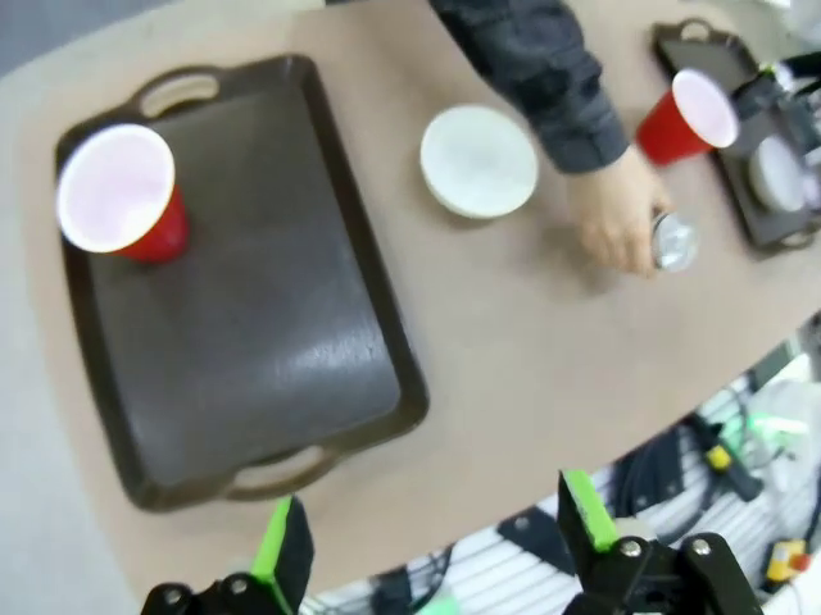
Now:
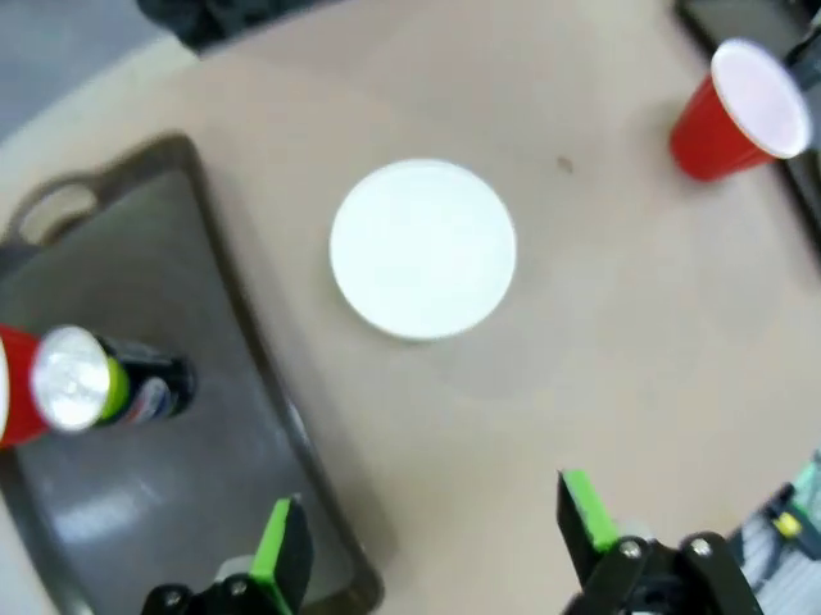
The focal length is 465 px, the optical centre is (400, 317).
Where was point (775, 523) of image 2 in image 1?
[708, 455]
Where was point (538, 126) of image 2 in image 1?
hidden
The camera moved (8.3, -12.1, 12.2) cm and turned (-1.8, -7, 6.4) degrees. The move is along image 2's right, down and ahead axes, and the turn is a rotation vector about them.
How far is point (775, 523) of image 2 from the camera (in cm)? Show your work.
Same point in image 1: (708, 455)
Lens distortion: too large to triangulate
Depth by eye: about 40.1 cm
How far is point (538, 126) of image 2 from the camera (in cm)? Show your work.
Same point in image 1: hidden, so can't triangulate
Depth by eye: about 36.8 cm
